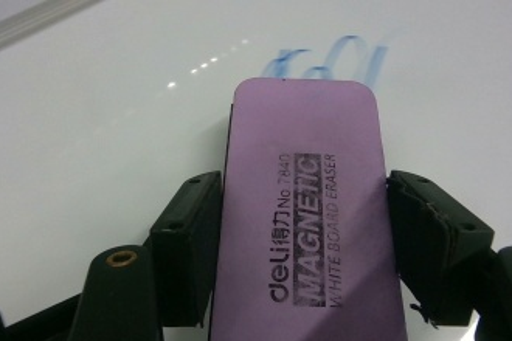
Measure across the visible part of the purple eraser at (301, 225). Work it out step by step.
True size ≈ 4.2 cm
Endpoints: (222, 225), (388, 225)
Apparent size = 388 − 222 = 166 px
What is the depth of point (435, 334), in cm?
10.9
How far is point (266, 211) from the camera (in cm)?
8.6
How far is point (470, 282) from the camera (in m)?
0.068
